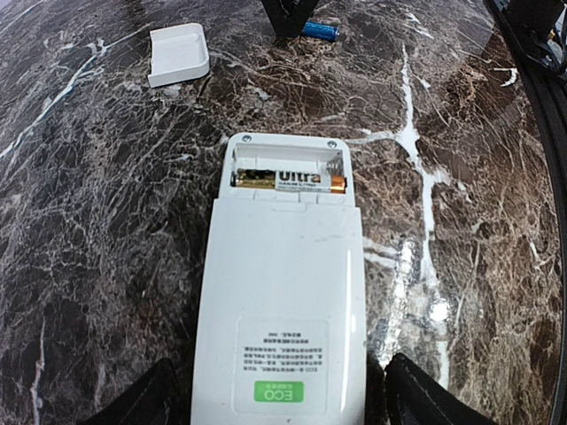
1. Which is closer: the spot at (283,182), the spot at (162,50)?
The spot at (283,182).
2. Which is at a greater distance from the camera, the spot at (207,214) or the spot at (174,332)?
The spot at (207,214).
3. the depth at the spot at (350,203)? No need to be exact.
Approximately 11 centimeters.
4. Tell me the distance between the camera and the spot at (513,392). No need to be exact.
Approximately 9 centimeters.
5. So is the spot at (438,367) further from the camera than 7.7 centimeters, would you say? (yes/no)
Yes.
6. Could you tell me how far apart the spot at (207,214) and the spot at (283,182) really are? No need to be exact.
Approximately 3 centimeters.
